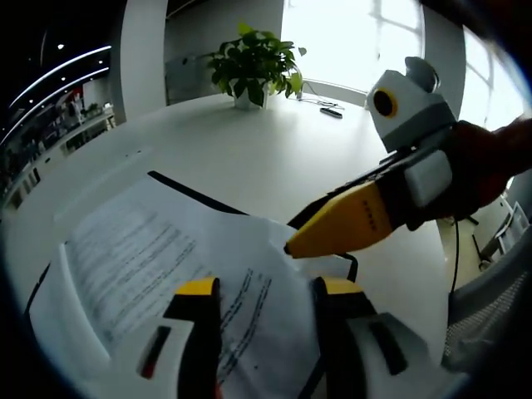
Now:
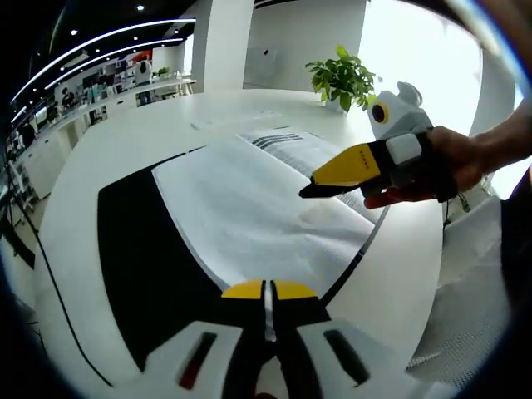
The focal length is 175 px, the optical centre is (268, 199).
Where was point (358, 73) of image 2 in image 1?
[269, 49]
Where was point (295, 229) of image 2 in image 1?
out of view
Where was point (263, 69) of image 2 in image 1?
[185, 80]
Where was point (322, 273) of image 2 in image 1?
out of view
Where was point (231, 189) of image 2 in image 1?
out of view
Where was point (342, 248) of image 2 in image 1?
out of view
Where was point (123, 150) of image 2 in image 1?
out of view
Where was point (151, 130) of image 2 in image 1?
out of view
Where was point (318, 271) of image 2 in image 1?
out of view
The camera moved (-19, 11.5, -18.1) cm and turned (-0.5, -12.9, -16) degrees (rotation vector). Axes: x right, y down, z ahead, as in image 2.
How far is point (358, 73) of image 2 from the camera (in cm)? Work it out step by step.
In image 1: (269, 49)
Lens distortion: too large to triangulate
Depth by eye ≈ 60.3 cm
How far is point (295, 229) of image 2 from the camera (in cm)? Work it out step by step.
In image 1: out of view, so can't triangulate
Depth by eye ≈ 18.9 cm
